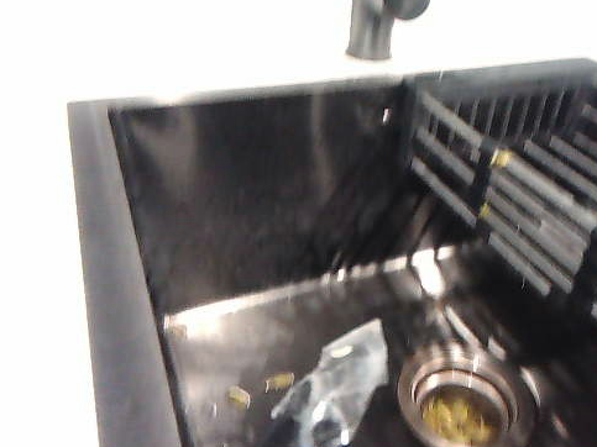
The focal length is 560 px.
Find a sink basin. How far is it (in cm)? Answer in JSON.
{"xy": [258, 222], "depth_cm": 49.0}
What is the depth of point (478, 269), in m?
0.61
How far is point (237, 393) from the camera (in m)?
0.45
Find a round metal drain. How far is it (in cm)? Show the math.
Pixel: (467, 404)
Edge pixels: (398, 382), (531, 426)
Apparent size = √((531 − 398)² + (426 − 382)²) = 140 px
Physical size ≈ 11.1 cm
Depth = focal length × physical size / apparent size = 560 × 11.1 / 140 = 44.4 cm
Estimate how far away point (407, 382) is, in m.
0.48
